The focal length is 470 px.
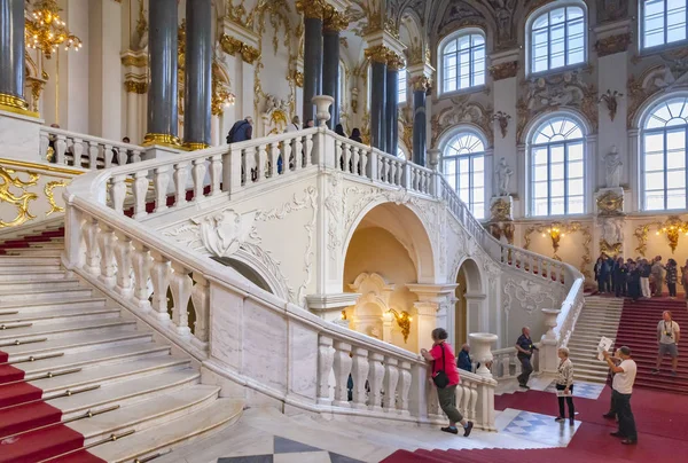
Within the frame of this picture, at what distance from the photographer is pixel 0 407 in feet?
8.91

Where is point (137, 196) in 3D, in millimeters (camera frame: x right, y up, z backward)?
(-2507, 424, -5637)

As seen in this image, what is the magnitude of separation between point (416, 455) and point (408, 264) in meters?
11.7

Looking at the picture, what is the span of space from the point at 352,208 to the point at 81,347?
653 cm

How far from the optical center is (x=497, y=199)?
20656mm

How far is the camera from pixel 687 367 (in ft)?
36.6

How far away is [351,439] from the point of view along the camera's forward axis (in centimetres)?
319

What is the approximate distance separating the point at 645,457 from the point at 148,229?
7.63 m

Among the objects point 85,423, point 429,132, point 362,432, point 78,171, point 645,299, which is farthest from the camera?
point 429,132

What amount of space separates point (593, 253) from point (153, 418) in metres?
19.1

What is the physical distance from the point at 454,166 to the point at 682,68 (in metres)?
9.44

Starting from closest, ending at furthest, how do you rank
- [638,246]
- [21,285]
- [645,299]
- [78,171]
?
[21,285] → [78,171] → [645,299] → [638,246]

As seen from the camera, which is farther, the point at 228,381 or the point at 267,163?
the point at 267,163

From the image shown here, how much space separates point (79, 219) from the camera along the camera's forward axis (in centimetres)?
475

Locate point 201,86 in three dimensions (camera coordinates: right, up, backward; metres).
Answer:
(-3.28, 3.33, -10.68)

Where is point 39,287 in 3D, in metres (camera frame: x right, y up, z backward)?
(-2.84, -0.52, -4.34)

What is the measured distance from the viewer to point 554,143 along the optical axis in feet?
65.6

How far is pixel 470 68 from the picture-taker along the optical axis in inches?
875

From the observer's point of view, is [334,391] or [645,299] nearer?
[334,391]

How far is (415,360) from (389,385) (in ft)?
1.64

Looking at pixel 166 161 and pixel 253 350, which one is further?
pixel 166 161

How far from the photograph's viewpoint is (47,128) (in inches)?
291

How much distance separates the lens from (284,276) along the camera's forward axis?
8016 mm
